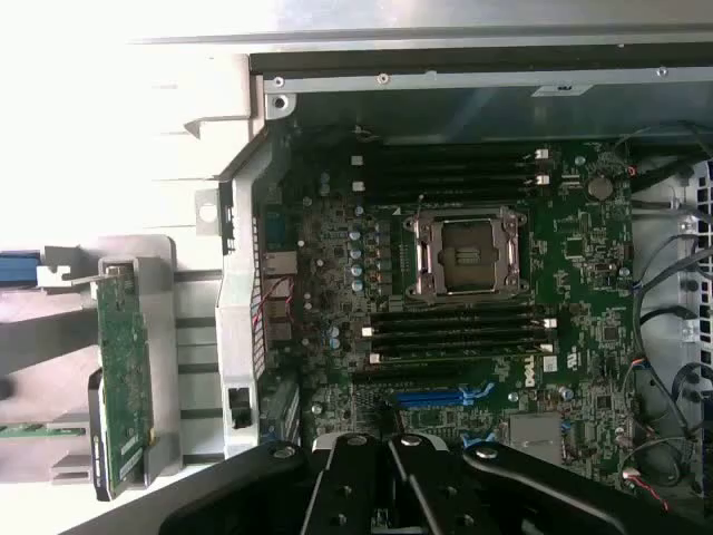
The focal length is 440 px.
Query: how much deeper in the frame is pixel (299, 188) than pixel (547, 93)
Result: 104 mm
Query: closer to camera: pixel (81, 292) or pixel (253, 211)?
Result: pixel (253, 211)
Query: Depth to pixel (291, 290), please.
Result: 341 mm
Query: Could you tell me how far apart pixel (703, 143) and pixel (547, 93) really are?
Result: 200 mm
